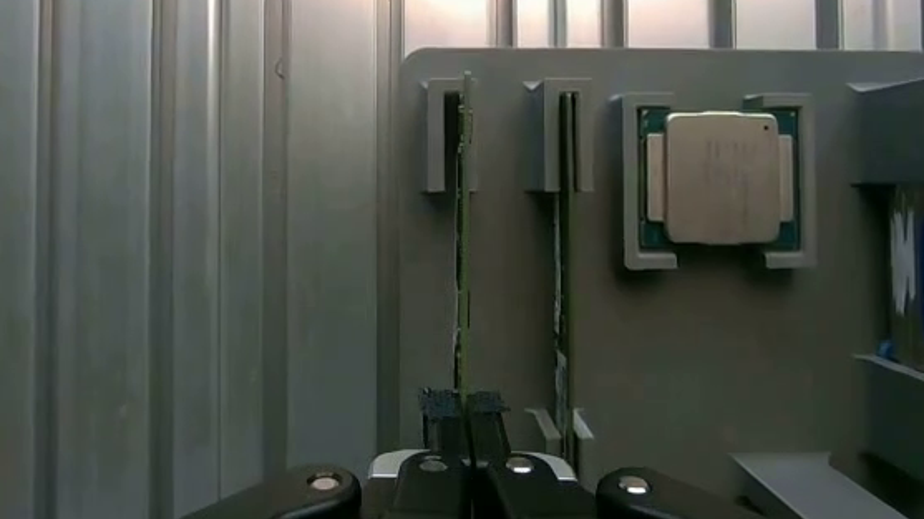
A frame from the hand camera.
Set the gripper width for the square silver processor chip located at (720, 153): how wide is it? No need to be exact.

4 centimetres

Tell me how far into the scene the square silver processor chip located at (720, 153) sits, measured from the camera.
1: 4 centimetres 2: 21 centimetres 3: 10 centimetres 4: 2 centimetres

2: 21 centimetres

